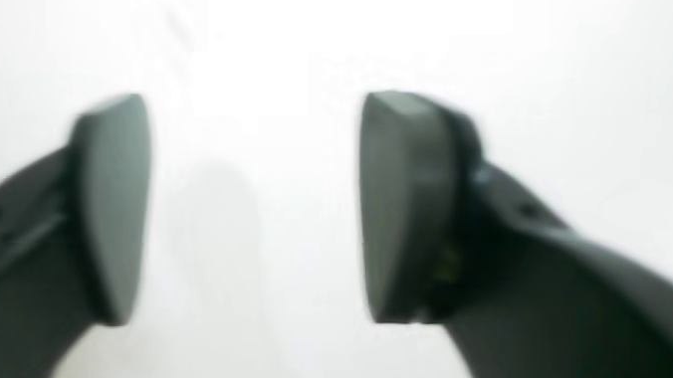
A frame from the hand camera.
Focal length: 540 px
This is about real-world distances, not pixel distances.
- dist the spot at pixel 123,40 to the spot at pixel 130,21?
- 0.9 cm
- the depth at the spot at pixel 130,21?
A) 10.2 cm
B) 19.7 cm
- B) 19.7 cm
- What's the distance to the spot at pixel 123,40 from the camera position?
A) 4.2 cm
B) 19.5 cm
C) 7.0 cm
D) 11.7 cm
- B) 19.5 cm
